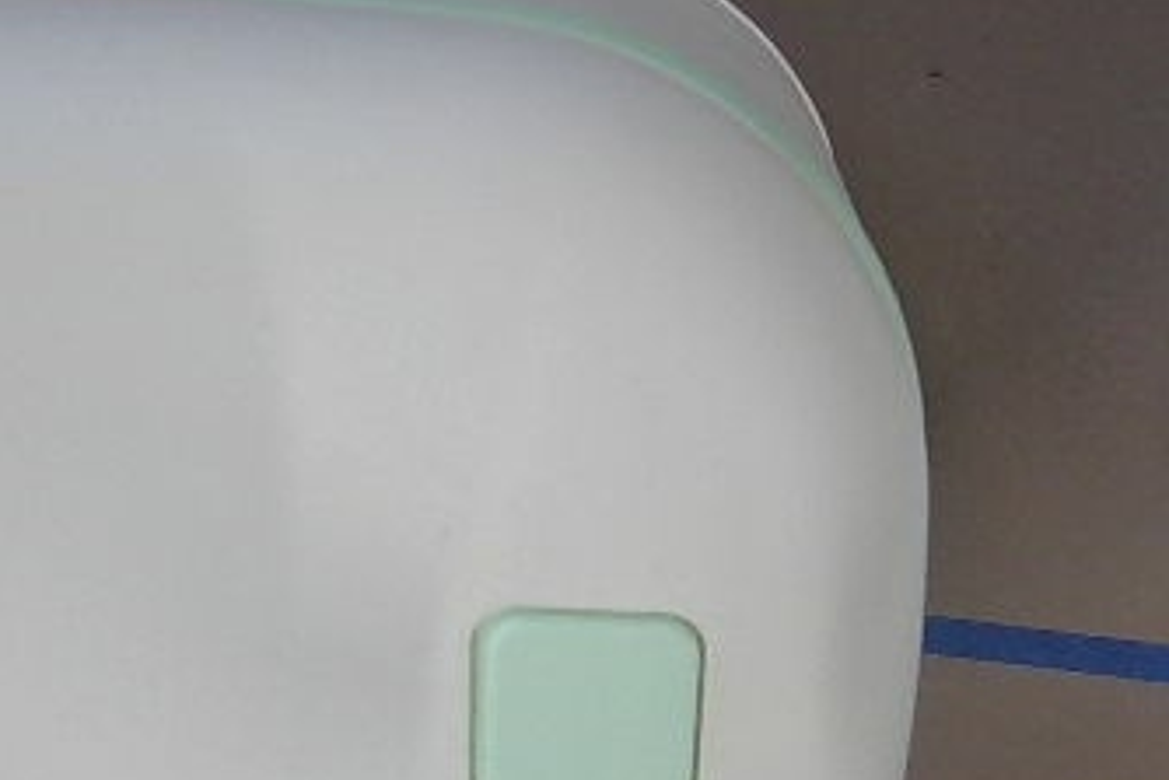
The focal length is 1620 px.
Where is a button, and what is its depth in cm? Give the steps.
Position in the image: (582, 697)
Edges: (474, 776), (694, 776)
Apparent span = 694 − 474 = 220 px
Real span ≈ 2.5 cm
Depth = focal length × real span ÷ apparent span = 1620 × 2.5 ÷ 220 = 18.4 cm
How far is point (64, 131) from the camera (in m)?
0.166
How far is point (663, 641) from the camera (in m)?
0.177
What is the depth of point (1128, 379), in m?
0.350
